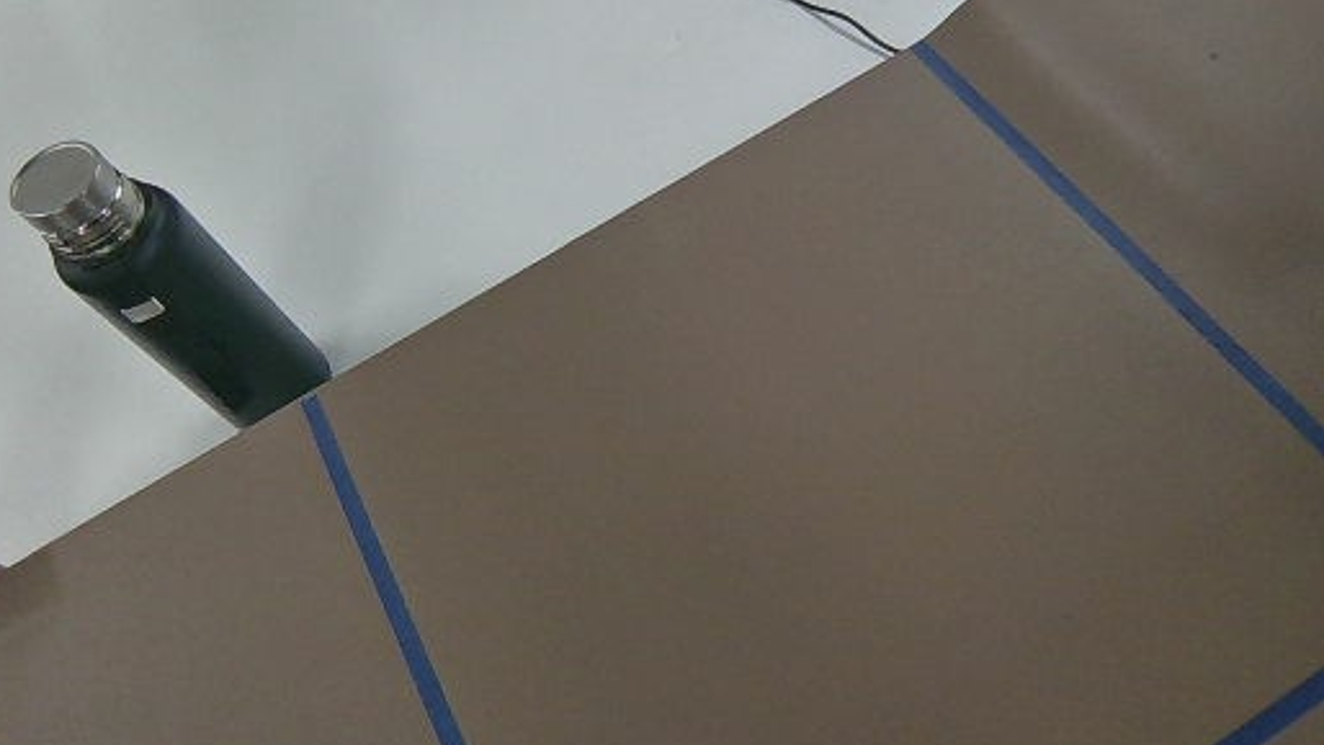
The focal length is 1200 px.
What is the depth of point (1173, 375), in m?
0.569
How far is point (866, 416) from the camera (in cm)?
58.6
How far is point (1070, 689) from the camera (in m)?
0.503
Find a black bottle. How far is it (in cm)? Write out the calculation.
Location: (127, 246)
Edges: (119, 328), (210, 237)
Apparent span = √((210 - 119)² + (328 - 237)²) = 129 px
True span ≈ 6.6 cm
Distance = focal length × true span / apparent span = 1200 × 6.6 / 129 = 61.4 cm
